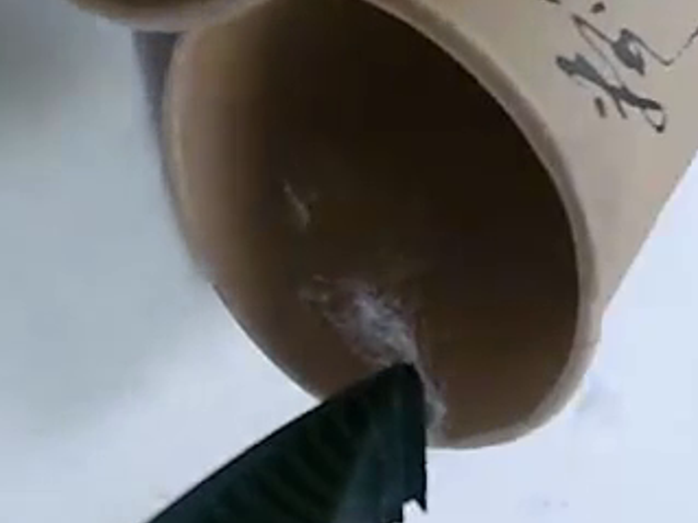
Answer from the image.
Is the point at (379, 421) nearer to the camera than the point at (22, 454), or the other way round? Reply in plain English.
That's the point at (379, 421).
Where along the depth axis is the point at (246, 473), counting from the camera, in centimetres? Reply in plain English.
11.0 cm.
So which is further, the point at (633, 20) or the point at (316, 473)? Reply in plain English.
The point at (633, 20).
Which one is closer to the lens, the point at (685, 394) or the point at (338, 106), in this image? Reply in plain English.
Closer: the point at (338, 106)
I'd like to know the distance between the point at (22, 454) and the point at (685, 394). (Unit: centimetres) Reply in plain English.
Around 25.6 cm.
